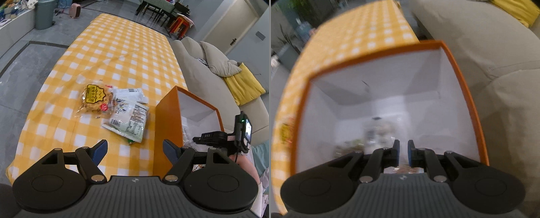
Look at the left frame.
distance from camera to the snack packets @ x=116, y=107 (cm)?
32.2 centimetres
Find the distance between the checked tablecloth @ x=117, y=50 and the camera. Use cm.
51.1 centimetres
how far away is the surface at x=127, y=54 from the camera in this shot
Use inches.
20.4 inches
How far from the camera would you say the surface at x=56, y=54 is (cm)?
85.9 centimetres
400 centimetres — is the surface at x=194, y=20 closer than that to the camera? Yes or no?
Yes
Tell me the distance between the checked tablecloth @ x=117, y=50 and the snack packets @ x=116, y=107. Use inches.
12.9 inches
